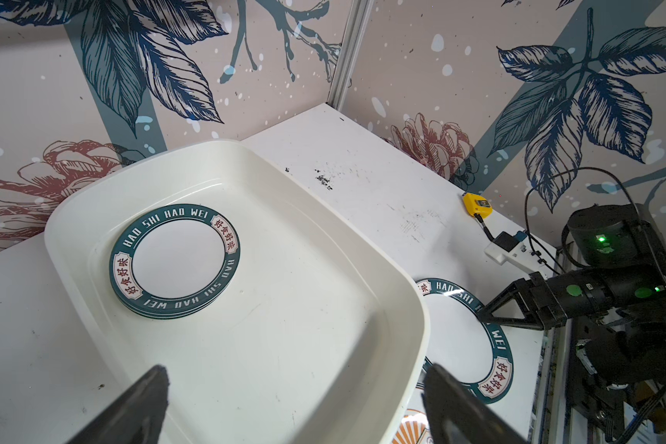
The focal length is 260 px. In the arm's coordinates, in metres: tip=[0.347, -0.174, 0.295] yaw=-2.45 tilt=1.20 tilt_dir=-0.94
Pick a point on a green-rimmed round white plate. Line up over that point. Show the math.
Green-rimmed round white plate: pixel (176, 250)
Where the gripper would land: (258, 442)
Error right in the image ≈ -0.150 m
Error up in the image ≈ 0.220 m
Image right, in the arm's axes = (cos(yaw), sin(yaw)) = (cos(-2.45), sin(-2.45)) = (-0.770, -0.638)
Image up, in the arm's axes = (-sin(yaw), cos(yaw)) = (0.638, -0.770)
Move = error right × image right + error up × image up = -0.150 × (-0.770, -0.638) + 0.220 × (0.638, -0.770) = (0.256, -0.074) m
Goal = tip + move = (0.347, -0.174) + (0.256, -0.074) = (0.603, -0.248) m
Length of the move = √(0.256² + (-0.074)²) = 0.266 m
Already lined up (within 0.02 m)? 0.266 ≥ 0.02, so no
